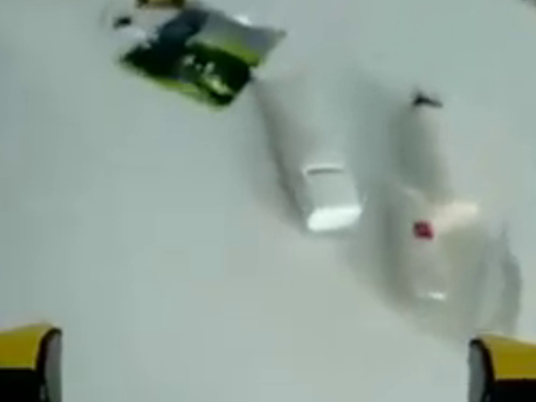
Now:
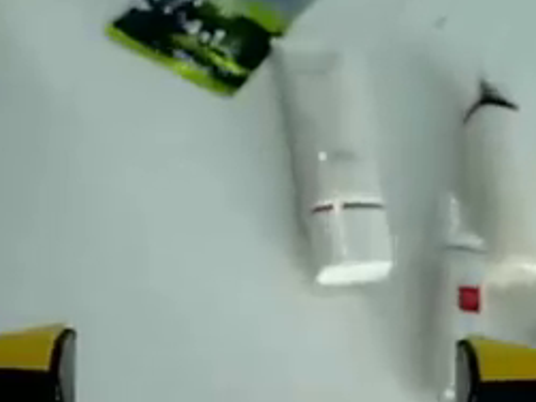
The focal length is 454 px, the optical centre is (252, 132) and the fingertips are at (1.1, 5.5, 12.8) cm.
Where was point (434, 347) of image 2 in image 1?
[401, 269]
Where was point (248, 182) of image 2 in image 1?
[243, 169]
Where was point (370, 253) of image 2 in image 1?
[343, 201]
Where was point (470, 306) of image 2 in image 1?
[423, 234]
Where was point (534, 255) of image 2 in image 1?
[470, 203]
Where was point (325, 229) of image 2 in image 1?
[308, 189]
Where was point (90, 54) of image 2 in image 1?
[102, 80]
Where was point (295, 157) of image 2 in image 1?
[279, 152]
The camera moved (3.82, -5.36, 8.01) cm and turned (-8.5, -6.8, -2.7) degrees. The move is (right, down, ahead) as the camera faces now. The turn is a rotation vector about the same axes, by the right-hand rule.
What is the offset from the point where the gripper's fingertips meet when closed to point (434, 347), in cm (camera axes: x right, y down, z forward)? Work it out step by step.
Match in image 1: (401, 269)
Lens distortion: too large to triangulate
Depth ≈ 20.2 cm
Right of the camera ≈ 9.4 cm
Down from the camera ≈ 11.1 cm
From the fingertips = (right, down, depth) − fingertips = (9.4, 11.1, 20.2) − (1.1, 5.5, 12.8) = (8.3, 5.6, 7.4) cm
Would the fingertips close on that exact spot? no
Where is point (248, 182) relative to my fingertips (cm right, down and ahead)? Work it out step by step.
Match in image 1: (243, 169)
Lens distortion: small
Corrected for the turn = (243, 169) rotated by (8.5, 6.8, 2.7) degrees = (297, 102)
Disparity in y = 102 − 182 = -80 px
Pixels from centre = 102 − 132 = -30 px
Depth = (focal length × move down − pixels from centre × move ahead) / disparity = (454 × (-5.36) − (-30) × 8.01) / (-80) = (-2433.44 − (-240.3)) / (-80) = -2193.14 / (-80) = 27.4 cm
Right of the camera = (x − centre x) × depth / focal length = (248 − 252) × 27.4 / 454 = -0.2 cm
Down from the camera = (y − centre y) × depth / focal length = (182 − 132) × 27.4 / 454 = 3.0 cm
From the fingertips = (right, down, depth) − fingertips = (-0.2, 3.0, 27.4) − (1.1, 5.5, 12.8) = (-1.3, -2.5, 14.6) cm
Would the fingertips close on that exact spot? no
